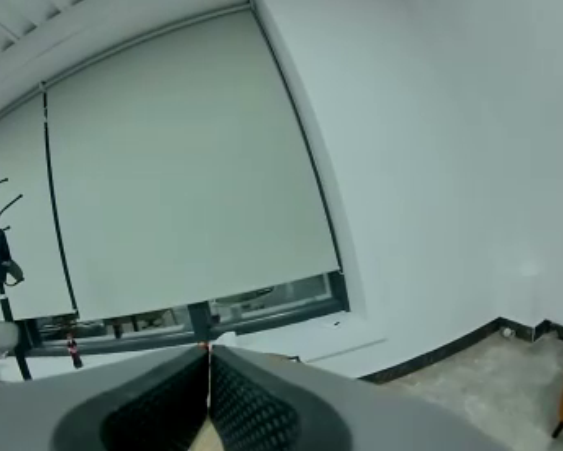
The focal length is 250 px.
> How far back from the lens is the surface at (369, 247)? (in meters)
About 1.279 meters.
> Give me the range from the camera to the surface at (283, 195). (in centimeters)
About 144.1 centimeters.
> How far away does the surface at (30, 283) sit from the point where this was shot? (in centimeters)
About 120.4 centimeters.
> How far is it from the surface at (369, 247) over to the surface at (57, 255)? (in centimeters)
About 196.8 centimeters.
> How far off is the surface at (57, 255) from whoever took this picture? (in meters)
About 1.249 meters.
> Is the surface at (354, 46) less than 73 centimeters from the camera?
Nope.
